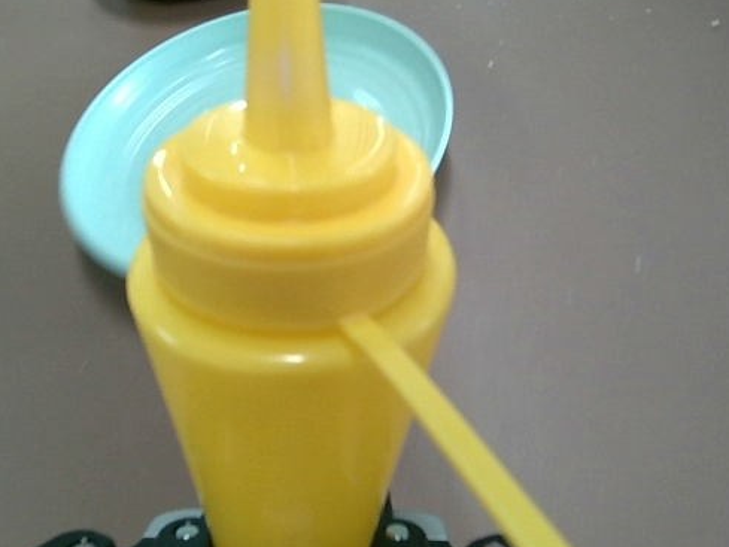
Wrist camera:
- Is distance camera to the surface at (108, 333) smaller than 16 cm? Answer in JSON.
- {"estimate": false}
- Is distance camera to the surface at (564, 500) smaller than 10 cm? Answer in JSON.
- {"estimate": false}
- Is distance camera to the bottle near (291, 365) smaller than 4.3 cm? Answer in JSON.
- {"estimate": false}
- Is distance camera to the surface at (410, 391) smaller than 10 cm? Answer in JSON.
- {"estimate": true}
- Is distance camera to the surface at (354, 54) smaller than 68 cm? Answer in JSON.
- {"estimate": true}
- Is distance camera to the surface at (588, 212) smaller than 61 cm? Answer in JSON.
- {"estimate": true}
